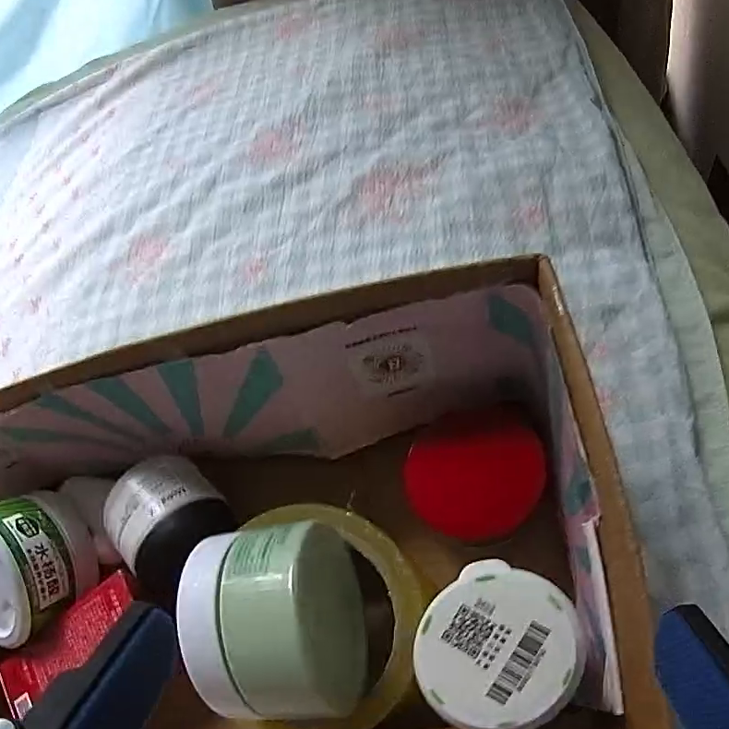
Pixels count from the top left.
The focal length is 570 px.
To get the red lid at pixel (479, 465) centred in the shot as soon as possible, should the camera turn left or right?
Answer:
Right
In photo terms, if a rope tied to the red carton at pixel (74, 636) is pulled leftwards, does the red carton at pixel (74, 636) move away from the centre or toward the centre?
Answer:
Away from the centre
